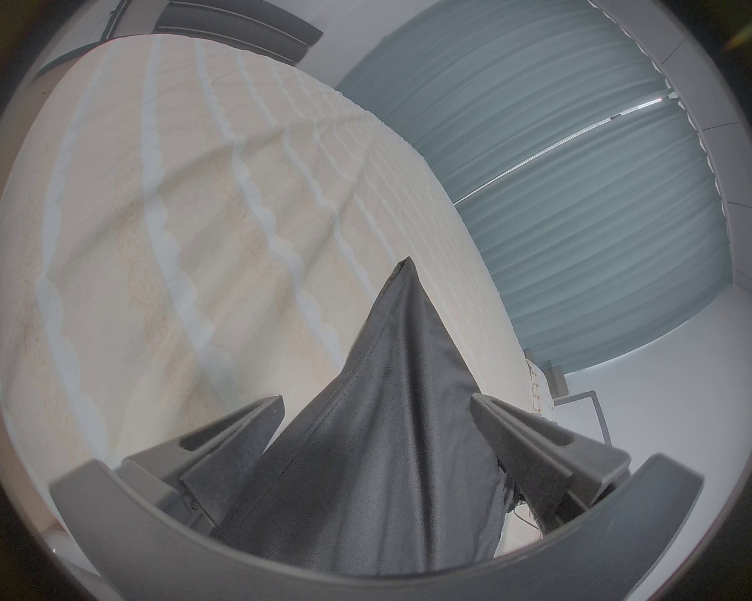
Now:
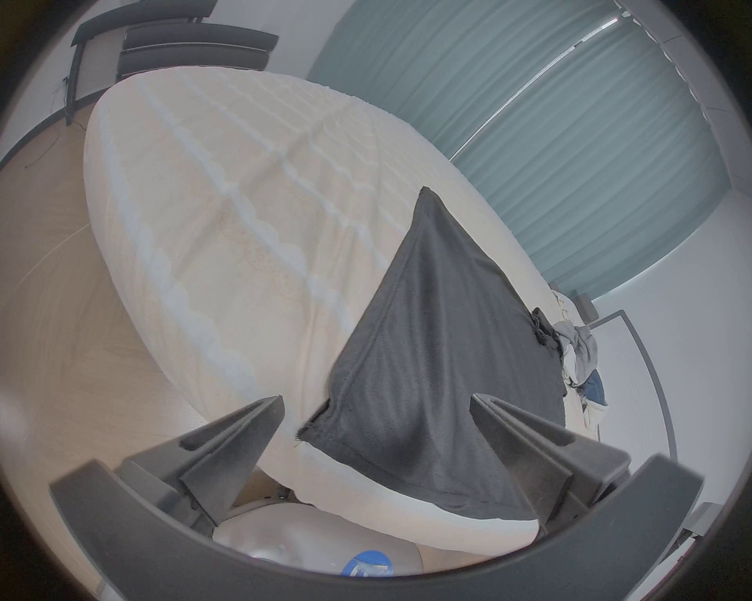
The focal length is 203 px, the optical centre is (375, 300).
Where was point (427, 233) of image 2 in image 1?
[373, 340]
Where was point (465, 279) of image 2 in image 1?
[413, 419]
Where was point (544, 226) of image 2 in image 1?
[535, 292]
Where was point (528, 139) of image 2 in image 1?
[540, 202]
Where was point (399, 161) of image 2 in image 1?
[386, 200]
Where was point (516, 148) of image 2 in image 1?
[526, 207]
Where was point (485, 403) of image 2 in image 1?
on the gripper
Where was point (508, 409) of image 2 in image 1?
on the gripper
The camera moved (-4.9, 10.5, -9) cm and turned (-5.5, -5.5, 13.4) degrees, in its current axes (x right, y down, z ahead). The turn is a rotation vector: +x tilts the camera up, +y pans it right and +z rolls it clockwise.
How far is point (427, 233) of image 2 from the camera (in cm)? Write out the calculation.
In image 1: (373, 340)
Lens distortion: small
Without the rotation = (373, 340) rotated by (5.5, 5.5, -13.4) degrees = (399, 318)
Shift in y = 318 - 233 = 85 px
Pixels from centre = 318 - 300 = 18 px
Depth = (focal length * move down - pixels from centre * move ahead) / shift = (203 * 10.5 - 18 * (-9)) / 85 = (2131.5 - (-162)) / 85 = 2293.5 / 85 = 27.0 cm
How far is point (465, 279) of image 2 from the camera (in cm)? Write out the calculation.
In image 1: (413, 419)
Lens distortion: too large to triangulate
Depth by eye ~ 25.8 cm
